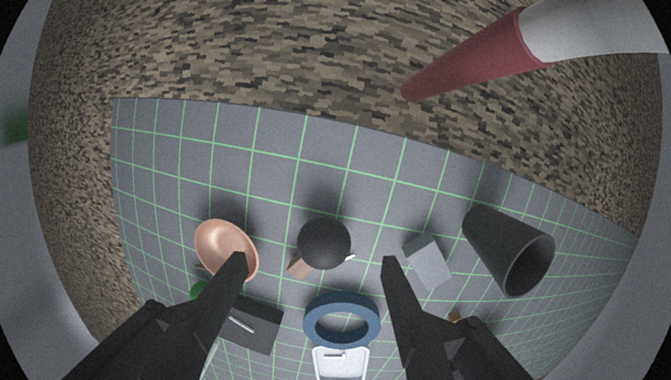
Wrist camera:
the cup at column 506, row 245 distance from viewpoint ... 155mm
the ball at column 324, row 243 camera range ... 201mm
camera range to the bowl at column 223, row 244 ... 264mm
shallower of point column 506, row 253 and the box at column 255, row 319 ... point column 506, row 253
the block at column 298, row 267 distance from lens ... 245mm
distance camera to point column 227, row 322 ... 275mm
